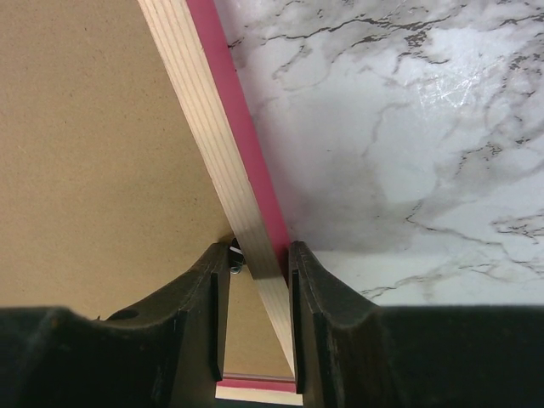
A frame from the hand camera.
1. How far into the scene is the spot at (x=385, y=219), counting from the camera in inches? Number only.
5.4
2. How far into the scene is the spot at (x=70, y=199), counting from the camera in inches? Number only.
6.5
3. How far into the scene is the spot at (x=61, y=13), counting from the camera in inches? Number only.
4.6
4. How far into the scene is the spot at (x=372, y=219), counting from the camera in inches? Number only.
5.4
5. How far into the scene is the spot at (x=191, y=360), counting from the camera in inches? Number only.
3.1
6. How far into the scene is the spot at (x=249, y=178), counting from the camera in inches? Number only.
4.9
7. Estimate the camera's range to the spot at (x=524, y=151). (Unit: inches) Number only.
4.4
